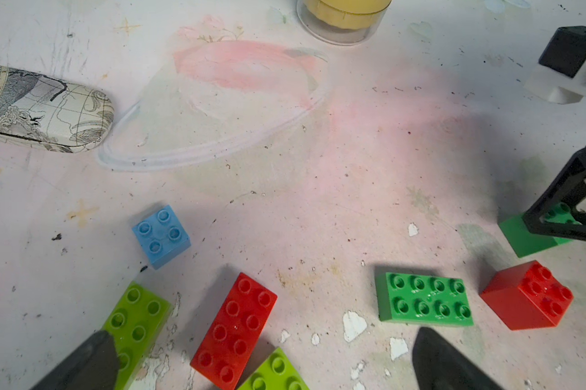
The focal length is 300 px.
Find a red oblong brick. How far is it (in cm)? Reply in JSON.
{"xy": [234, 332], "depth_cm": 20.6}
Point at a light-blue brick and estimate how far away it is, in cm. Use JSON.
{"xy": [160, 236], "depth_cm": 23.1}
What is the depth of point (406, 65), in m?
0.384
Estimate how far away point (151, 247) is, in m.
0.226
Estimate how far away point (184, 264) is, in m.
0.242
